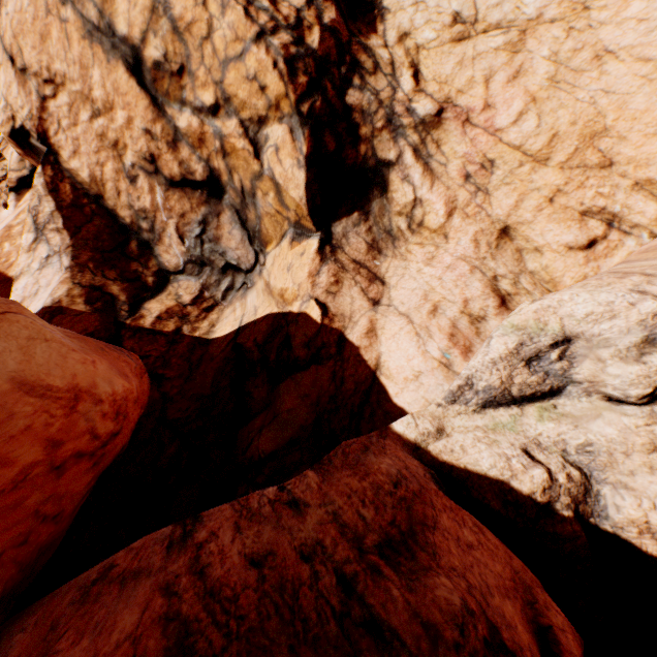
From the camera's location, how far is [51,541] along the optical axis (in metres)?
5.26

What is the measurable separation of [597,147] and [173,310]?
1497 cm

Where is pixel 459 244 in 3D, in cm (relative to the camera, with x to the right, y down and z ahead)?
(391, -252, 989)

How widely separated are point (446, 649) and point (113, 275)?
14.9 metres

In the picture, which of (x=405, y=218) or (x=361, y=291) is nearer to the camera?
(x=361, y=291)

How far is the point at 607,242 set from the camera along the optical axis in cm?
885

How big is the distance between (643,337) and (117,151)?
17.1m

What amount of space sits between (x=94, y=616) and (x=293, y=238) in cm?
1001

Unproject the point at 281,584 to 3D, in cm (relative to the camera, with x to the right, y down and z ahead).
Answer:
(-55, 301, 388)

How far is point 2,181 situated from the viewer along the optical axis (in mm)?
33170

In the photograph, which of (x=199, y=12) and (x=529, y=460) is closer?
(x=529, y=460)

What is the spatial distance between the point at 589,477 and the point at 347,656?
518 centimetres

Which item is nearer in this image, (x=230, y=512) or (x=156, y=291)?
(x=230, y=512)

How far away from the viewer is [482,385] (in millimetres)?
6649

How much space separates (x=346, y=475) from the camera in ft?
16.2

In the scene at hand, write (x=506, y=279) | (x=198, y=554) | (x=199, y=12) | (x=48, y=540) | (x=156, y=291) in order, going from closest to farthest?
1. (x=198, y=554)
2. (x=48, y=540)
3. (x=506, y=279)
4. (x=199, y=12)
5. (x=156, y=291)

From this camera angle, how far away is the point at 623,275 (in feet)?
20.2

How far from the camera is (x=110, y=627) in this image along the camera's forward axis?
12.2 feet

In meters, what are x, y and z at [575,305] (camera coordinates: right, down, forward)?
(4.61, -0.43, 6.16)

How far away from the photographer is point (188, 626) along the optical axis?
3.54 metres

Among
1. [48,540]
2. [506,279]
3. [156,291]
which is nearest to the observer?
[48,540]

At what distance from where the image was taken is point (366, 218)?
11669mm

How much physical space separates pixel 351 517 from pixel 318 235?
9117 millimetres
